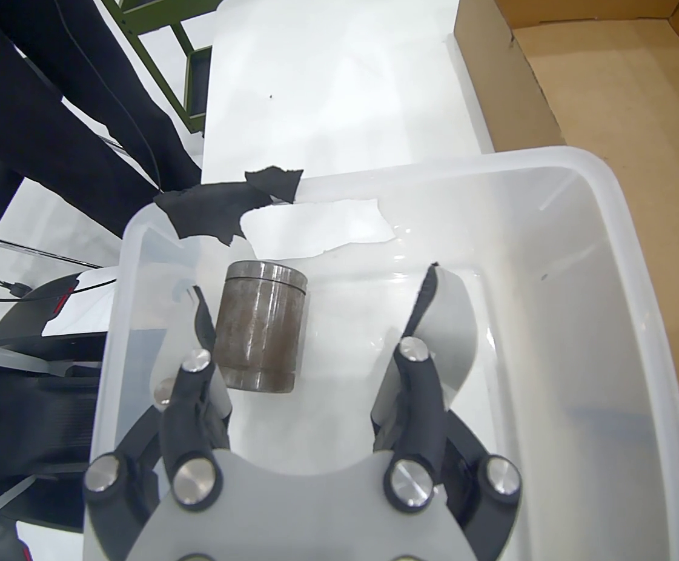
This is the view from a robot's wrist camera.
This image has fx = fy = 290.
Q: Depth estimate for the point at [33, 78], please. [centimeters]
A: About 36.9 centimeters
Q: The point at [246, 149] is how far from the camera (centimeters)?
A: About 24.9 centimeters
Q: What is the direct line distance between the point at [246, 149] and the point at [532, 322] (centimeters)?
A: About 25.0 centimeters
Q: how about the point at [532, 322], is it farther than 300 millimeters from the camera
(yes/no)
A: No
